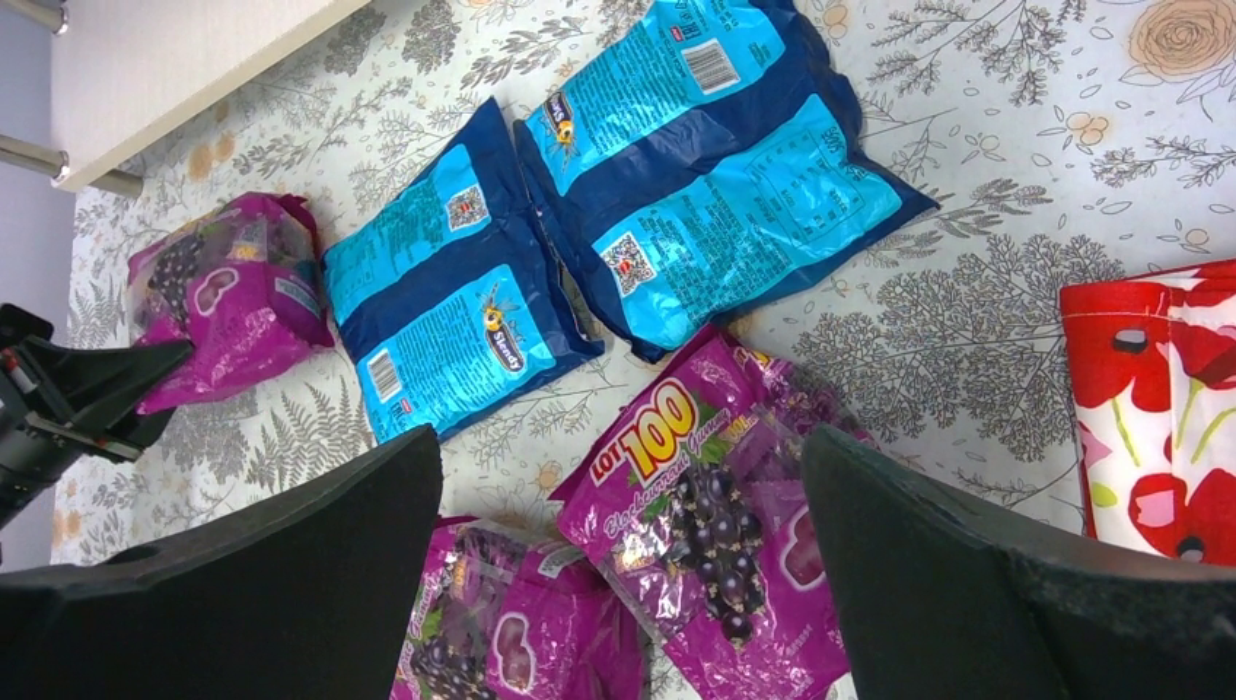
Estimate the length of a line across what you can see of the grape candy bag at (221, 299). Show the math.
Real size ≈ 15.3 cm
Endpoints: (127, 314), (320, 285)
Apparent size = √((320 − 127)² + (314 − 285)²) = 195 px
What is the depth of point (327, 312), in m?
0.480
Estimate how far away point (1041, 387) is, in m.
0.289
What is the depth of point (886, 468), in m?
0.109
